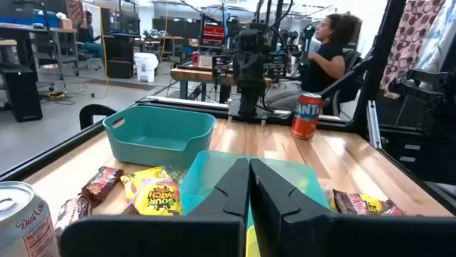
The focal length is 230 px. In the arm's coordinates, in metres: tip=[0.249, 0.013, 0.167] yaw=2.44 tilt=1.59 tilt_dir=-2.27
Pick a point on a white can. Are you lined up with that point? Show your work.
White can: at (27, 235)
Going straight down, the gripper lands: below the image
Error right in the image ≈ -0.156 m
Error up in the image ≈ 0.039 m
Image right, in the arm's axes = (cos(yaw), sin(yaw)) = (cos(2.44), sin(2.44)) = (-0.764, 0.645)
Image up, in the arm's axes = (-sin(yaw), cos(yaw)) = (-0.645, -0.764)
Move = error right · image right + error up · image up = -0.156 · (-0.764, 0.645) + 0.039 · (-0.645, -0.764) = (0.094, -0.130) m
Target = tip + move = (0.249, 0.013) + (0.094, -0.130) = (0.343, -0.117) m
Length of the move = √(0.094² + (-0.130)²) = 0.160 m
Lined up (within 0.02 m)? 0.160 ≥ 0.02, so no
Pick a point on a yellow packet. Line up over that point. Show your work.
Yellow packet: at (132, 179)
Going straight down, the gripper lands: below the image
Error right in the image ≈ -0.159 m
Error up in the image ≈ 0.230 m
Image right, in the arm's axes = (cos(yaw), sin(yaw)) = (cos(2.44), sin(2.44)) = (-0.764, 0.645)
Image up, in the arm's axes = (-sin(yaw), cos(yaw)) = (-0.645, -0.764)
Move = error right · image right + error up · image up = -0.159 · (-0.764, 0.645) + 0.230 · (-0.645, -0.764) = (-0.027, -0.278) m
Target = tip + move = (0.249, 0.013) + (-0.027, -0.278) = (0.222, -0.265) m
Length of the move = √((-0.027)² + (-0.278)²) = 0.279 m
Lined up before moving (within 0.02 m)? 0.279 ≥ 0.02, so no
